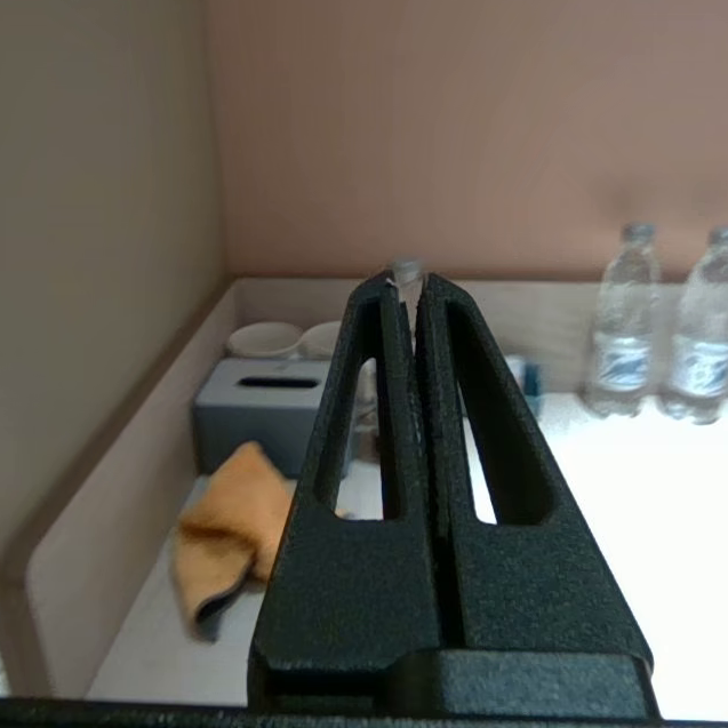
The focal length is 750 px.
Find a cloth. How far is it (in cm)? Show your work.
Pixel: (232, 517)
Endpoints: (176, 592), (288, 480)
Apparent size = √((288 − 176)² + (592 − 480)²) = 158 px
Actual size ≈ 14.4 cm
Depth = focal length × actual size / apparent size = 750 × 14.4 / 158 = 68.4 cm
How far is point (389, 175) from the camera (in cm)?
87.6
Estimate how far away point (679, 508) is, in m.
0.736
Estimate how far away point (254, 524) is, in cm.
64.3
